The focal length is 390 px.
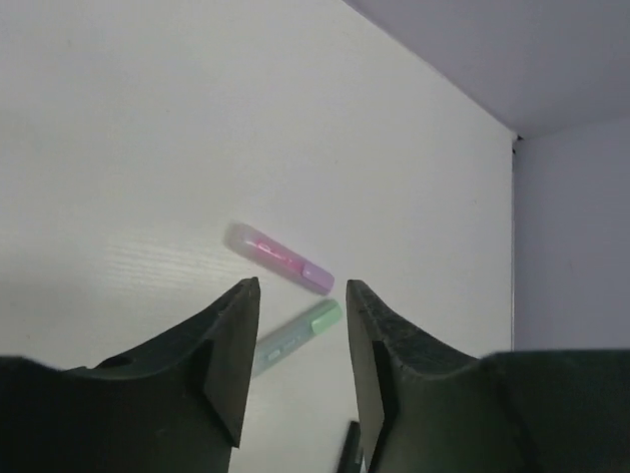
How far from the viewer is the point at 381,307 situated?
0.11m

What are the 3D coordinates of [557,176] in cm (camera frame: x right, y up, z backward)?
(45.9, 11.3, -73.4)

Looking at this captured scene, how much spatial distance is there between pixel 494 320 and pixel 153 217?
564 millimetres

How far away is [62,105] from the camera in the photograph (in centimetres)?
26.0

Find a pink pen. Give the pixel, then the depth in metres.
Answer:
[279,259], 0.353 metres

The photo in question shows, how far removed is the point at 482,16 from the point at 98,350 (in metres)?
0.52

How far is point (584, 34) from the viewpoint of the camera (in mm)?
474

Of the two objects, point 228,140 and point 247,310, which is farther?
point 228,140

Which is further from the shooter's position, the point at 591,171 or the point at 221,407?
the point at 591,171

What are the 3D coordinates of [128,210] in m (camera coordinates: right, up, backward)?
(-0.135, 0.018, -0.283)

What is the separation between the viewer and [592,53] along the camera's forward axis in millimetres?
506

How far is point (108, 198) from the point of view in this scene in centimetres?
27.4

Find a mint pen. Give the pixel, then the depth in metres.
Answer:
[304,327], 0.366 metres

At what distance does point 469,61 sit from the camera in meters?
0.55

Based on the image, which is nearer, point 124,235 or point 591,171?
point 124,235

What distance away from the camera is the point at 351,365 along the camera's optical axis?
0.42 meters

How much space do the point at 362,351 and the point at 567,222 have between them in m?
0.77

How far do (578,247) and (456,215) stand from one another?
0.28 m

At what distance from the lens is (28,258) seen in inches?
9.54
